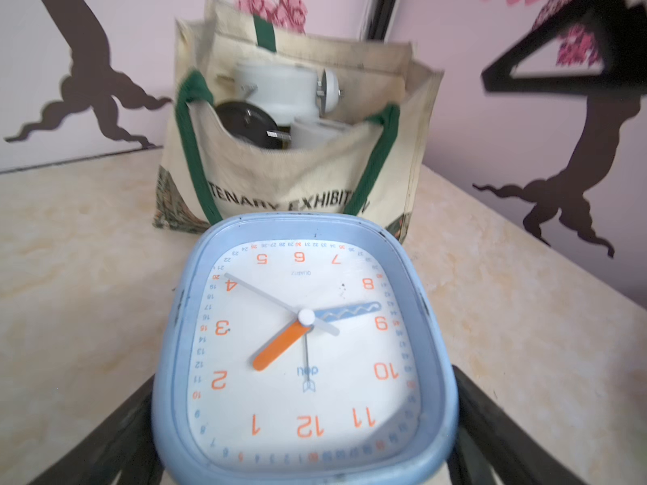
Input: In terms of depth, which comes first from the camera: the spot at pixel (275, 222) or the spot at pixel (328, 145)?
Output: spot at pixel (275, 222)
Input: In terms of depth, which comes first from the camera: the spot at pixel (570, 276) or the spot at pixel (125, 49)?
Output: spot at pixel (125, 49)
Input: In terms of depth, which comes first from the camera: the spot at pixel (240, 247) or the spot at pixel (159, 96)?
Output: spot at pixel (240, 247)
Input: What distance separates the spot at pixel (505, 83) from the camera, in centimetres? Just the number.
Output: 18.3
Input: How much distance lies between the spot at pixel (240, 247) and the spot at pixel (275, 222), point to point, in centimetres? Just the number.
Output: 1.9
